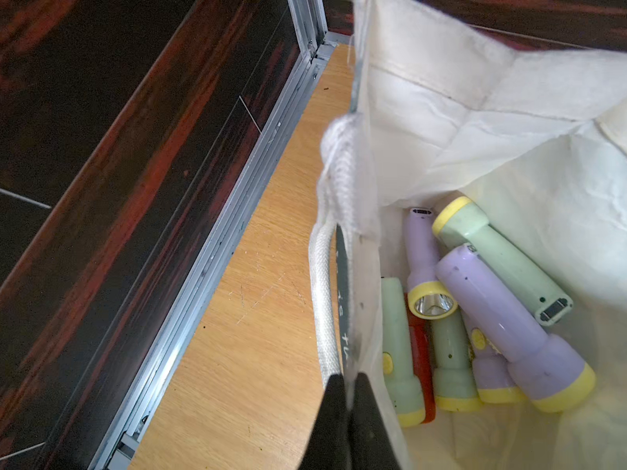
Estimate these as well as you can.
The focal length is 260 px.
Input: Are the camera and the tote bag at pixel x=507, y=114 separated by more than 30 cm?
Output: no
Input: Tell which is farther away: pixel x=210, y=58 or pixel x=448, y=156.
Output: pixel x=210, y=58
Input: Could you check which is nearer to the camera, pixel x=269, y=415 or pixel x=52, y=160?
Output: pixel x=52, y=160
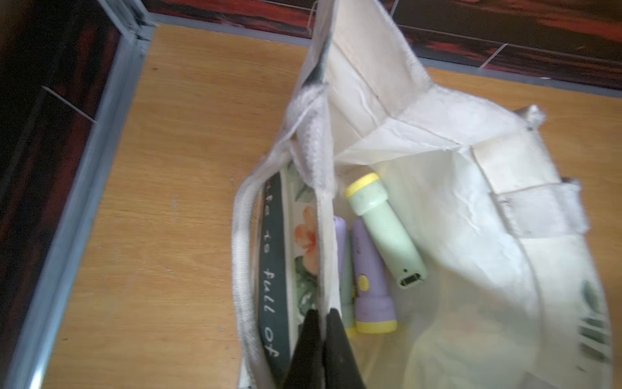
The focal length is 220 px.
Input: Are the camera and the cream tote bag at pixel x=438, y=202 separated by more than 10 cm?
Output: yes
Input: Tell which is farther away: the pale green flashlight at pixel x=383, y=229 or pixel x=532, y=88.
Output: pixel x=532, y=88
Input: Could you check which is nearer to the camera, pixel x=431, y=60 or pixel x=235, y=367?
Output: pixel x=235, y=367
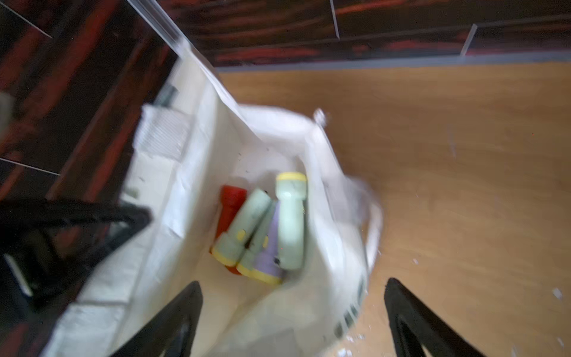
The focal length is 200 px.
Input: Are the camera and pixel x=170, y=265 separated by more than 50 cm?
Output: no
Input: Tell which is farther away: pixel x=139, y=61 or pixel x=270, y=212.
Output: pixel x=139, y=61
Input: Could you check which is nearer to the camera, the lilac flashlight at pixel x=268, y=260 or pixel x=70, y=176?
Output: the lilac flashlight at pixel x=268, y=260
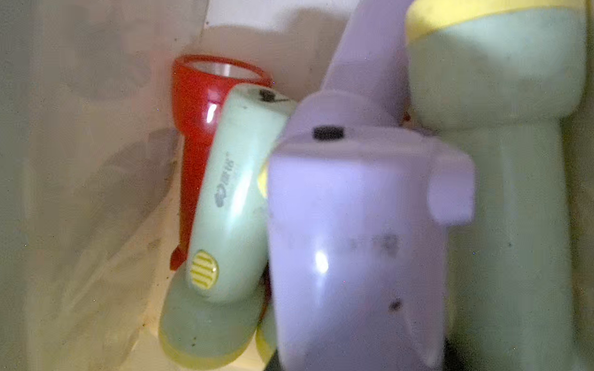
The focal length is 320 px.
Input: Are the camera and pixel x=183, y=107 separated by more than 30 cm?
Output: no
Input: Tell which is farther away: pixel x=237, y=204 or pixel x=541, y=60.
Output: pixel x=237, y=204
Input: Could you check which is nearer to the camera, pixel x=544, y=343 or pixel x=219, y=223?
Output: pixel x=544, y=343
